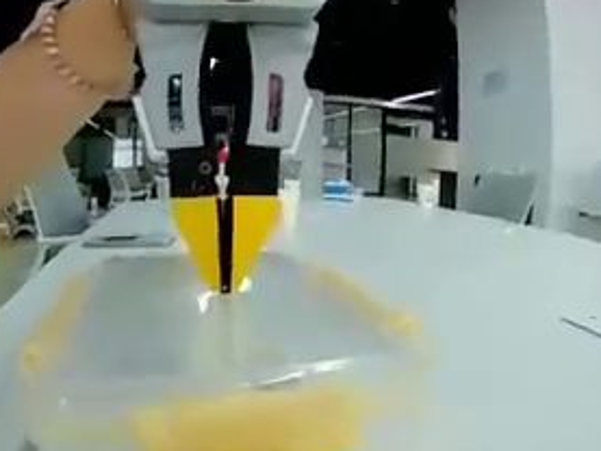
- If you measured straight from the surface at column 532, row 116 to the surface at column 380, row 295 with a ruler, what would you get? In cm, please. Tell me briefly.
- Somewhere around 299.8 cm.
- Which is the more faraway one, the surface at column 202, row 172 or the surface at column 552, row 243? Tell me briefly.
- The more distant is the surface at column 552, row 243.
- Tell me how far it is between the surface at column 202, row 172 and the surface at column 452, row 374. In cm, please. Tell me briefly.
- 22.2 cm or so.
